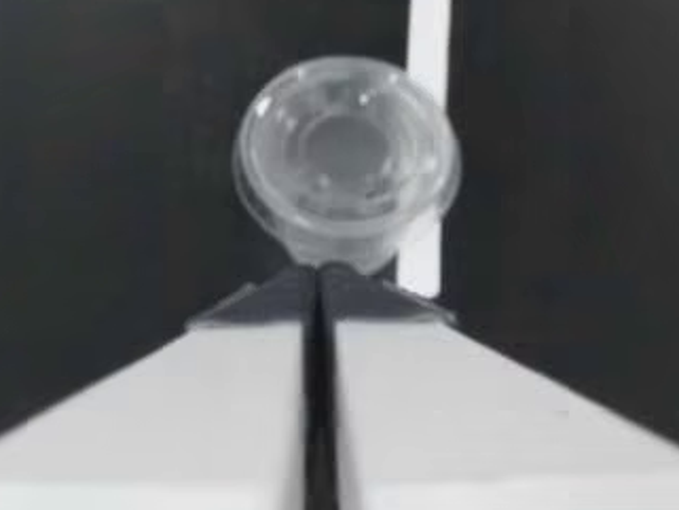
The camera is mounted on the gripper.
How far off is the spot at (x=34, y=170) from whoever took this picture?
Around 30.4 cm.

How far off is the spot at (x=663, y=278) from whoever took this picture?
Around 29.2 cm.

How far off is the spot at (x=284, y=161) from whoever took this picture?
Around 27.2 cm.

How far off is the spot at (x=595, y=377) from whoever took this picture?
Around 28.0 cm.

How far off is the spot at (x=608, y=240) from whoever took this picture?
Around 29.6 cm.

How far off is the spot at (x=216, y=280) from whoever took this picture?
Around 29.0 cm.

